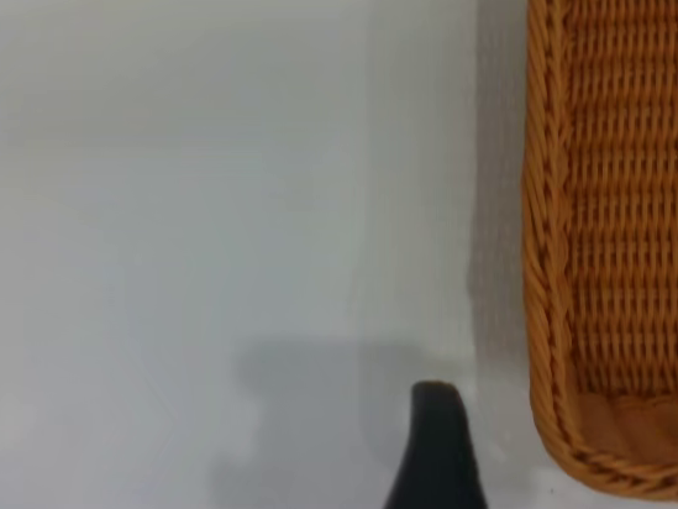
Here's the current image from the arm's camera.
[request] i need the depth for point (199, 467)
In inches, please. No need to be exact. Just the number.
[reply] 16
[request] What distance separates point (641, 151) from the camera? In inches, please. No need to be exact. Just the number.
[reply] 16
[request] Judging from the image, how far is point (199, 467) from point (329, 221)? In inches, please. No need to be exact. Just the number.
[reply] 6
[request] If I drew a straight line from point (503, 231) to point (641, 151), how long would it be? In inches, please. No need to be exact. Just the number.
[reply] 3
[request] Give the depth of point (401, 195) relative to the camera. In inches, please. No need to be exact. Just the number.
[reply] 16
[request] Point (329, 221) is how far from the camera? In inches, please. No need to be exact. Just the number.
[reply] 16
